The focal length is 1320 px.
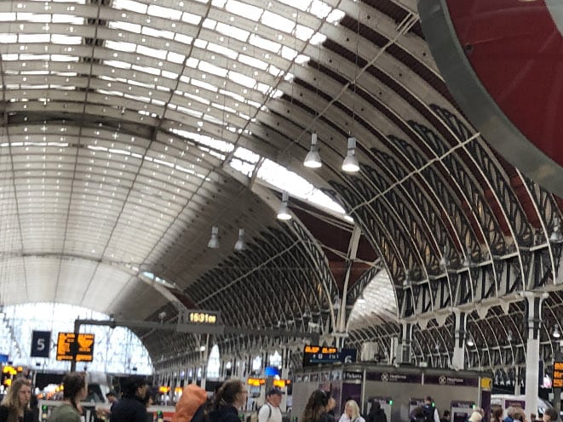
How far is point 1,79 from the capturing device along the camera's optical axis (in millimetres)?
47609

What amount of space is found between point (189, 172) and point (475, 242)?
723 inches

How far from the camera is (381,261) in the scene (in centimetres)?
5420

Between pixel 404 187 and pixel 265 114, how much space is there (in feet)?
18.0

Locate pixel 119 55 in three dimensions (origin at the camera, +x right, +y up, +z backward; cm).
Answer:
(-530, 516, -4498)

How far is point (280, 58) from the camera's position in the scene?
134 ft

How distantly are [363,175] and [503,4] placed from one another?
1844 inches

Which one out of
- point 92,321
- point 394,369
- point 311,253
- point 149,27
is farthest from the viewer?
point 311,253

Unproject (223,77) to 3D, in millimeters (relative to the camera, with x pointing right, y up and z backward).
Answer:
(-1891, 4444, -44730)

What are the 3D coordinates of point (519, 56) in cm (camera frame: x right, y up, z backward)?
(33, 21, -180)

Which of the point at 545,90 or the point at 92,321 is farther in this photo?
the point at 92,321

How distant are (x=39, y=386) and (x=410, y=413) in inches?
780

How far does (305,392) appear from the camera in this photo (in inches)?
1543

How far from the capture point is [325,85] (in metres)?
41.2

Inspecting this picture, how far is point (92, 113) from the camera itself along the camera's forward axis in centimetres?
5442

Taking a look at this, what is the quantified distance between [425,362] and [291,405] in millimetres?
20023

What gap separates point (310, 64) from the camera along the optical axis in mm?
40657

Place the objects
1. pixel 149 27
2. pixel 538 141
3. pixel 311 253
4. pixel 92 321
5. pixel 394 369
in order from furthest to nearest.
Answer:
1. pixel 311 253
2. pixel 92 321
3. pixel 149 27
4. pixel 394 369
5. pixel 538 141

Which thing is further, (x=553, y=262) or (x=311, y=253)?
(x=311, y=253)

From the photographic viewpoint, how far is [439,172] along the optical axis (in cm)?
4301

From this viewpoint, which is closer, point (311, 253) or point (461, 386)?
point (461, 386)

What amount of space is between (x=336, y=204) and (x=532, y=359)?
63.1 feet

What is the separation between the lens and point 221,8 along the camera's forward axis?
38.5 metres
